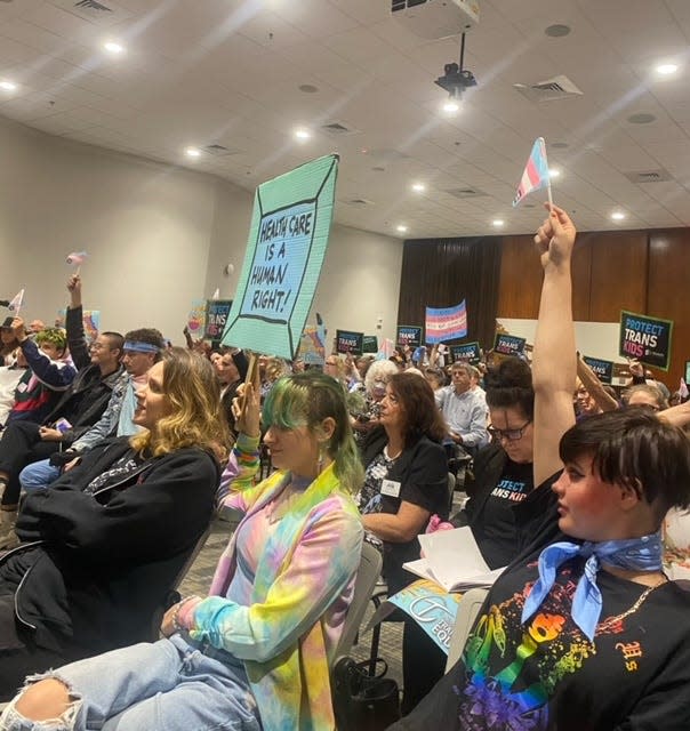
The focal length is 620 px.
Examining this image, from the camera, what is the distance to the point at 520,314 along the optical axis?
14.7m

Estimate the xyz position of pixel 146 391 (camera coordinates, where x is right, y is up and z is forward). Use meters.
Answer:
(-0.69, -0.09, 2.18)

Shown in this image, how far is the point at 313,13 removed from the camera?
557cm

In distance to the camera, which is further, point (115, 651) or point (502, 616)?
point (115, 651)

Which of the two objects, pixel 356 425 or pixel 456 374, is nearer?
pixel 356 425

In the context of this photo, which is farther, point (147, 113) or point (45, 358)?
point (147, 113)

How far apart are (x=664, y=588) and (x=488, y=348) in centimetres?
1416

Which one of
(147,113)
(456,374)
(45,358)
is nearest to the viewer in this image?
(45,358)

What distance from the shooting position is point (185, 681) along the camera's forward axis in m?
1.44

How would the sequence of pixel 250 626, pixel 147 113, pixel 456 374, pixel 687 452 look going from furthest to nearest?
pixel 147 113 → pixel 456 374 → pixel 250 626 → pixel 687 452

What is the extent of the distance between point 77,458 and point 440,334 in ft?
22.0

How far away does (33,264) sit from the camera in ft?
31.3

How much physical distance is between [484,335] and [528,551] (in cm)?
1411

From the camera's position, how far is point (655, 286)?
13.0 meters

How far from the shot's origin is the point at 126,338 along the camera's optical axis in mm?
3664

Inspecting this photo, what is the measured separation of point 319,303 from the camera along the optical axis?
563 inches

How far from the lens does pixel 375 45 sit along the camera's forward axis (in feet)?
19.9

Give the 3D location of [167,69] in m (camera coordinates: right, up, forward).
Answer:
(-2.00, 3.33, 7.02)

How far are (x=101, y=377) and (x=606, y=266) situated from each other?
12.1m

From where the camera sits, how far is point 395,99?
7398 mm

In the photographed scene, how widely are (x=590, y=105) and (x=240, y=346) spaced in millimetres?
6622

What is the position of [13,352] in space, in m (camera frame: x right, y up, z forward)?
(-3.06, 0.12, 5.76)

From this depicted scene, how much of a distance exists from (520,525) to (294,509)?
0.57 meters
